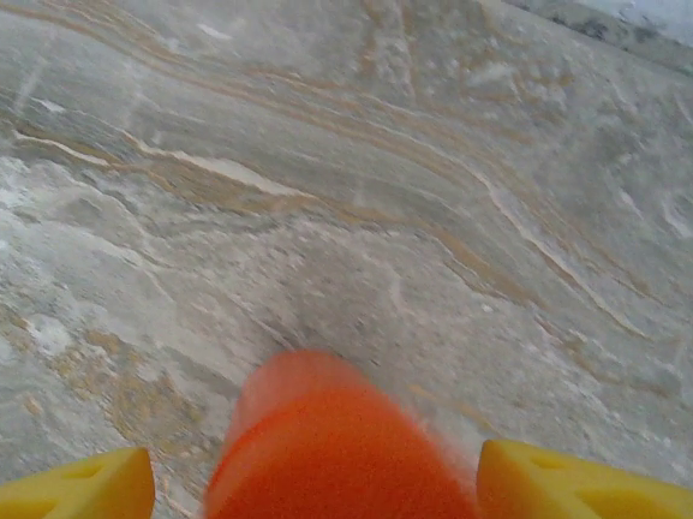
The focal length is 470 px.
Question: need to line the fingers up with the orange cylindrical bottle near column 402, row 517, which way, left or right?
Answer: right

